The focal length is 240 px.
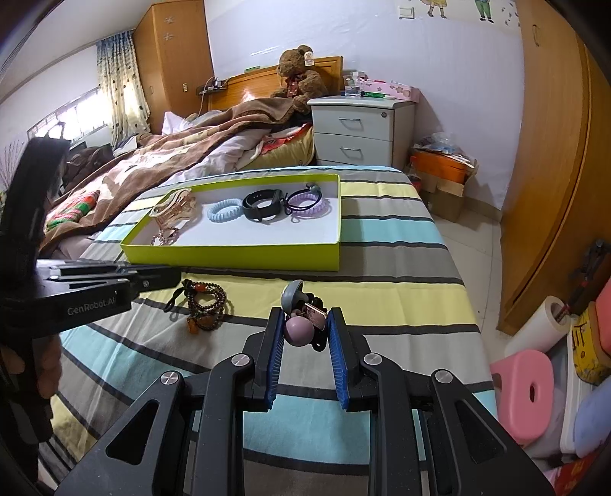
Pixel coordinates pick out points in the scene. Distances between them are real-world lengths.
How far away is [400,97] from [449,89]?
1.042 feet

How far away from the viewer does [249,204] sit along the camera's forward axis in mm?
294

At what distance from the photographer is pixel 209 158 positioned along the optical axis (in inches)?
28.19

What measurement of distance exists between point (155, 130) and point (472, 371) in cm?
296.2

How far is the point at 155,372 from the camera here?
0.490 feet

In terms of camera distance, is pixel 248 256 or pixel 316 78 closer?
pixel 248 256

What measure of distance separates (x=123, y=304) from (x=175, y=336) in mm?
82

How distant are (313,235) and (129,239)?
25.0cm

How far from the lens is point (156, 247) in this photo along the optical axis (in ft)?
0.732

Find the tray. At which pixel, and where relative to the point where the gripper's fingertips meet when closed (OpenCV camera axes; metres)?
(237, 253), offset (-0.063, -0.039, 0.085)

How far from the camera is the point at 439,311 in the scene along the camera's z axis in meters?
0.169

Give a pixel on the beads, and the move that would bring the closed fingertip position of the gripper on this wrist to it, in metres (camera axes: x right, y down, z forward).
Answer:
(206, 305), offset (-0.090, 0.008, 0.069)

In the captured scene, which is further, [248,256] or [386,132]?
[386,132]

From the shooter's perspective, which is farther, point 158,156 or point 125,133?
point 125,133

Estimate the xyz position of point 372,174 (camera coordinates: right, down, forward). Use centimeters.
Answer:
(11.7, -13.8, 37.1)

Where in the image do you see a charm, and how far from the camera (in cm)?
(300,330), 10.8 cm

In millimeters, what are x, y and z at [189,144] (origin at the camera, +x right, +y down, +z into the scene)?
(-637, -629, 1095)

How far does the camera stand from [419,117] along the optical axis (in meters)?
1.025

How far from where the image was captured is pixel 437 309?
17.0cm

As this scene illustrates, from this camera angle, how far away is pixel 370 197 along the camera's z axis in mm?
313
